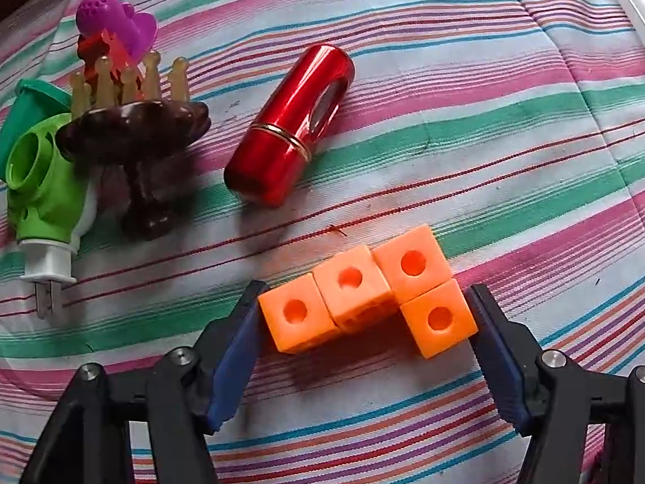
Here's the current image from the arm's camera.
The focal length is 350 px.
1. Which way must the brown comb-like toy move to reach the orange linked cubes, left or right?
right
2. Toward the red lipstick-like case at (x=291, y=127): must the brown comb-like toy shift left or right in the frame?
right
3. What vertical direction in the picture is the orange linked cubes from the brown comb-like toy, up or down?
down
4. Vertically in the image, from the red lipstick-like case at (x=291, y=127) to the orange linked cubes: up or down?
down
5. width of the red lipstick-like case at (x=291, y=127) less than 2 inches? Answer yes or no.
Yes.
